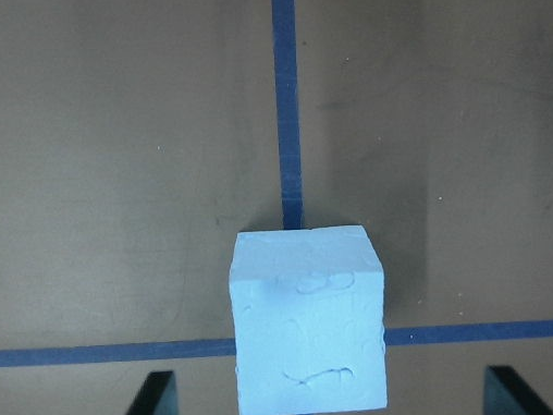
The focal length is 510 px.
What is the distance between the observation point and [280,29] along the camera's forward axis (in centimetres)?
22.2

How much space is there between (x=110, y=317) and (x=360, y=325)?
0.133 m

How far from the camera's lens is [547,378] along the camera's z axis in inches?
10.50

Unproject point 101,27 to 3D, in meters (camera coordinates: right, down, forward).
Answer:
(-0.077, -0.079, 0.222)

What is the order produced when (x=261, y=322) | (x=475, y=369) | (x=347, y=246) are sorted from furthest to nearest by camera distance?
(x=475, y=369) → (x=347, y=246) → (x=261, y=322)

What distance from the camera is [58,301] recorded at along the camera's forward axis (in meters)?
0.257

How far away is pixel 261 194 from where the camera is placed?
0.792 feet

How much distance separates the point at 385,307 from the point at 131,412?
161mm

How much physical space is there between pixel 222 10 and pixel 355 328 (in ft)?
0.476

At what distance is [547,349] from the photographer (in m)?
0.262

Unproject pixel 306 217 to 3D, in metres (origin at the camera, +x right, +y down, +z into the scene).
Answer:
(0.014, 0.005, 0.244)

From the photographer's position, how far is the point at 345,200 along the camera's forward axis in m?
0.242

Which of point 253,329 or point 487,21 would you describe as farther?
point 487,21

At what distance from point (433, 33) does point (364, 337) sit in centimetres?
13.5

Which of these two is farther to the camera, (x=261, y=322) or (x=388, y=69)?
(x=388, y=69)

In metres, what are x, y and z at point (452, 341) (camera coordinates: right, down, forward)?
(0.091, 0.069, 0.261)

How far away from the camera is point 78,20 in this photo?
222mm

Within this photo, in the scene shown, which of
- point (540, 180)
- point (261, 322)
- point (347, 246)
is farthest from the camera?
point (540, 180)

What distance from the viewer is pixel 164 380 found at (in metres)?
0.139

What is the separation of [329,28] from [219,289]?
13.4 centimetres

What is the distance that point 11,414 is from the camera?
274 millimetres

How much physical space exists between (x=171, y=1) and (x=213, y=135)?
0.060 metres

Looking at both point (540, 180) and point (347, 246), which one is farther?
point (540, 180)
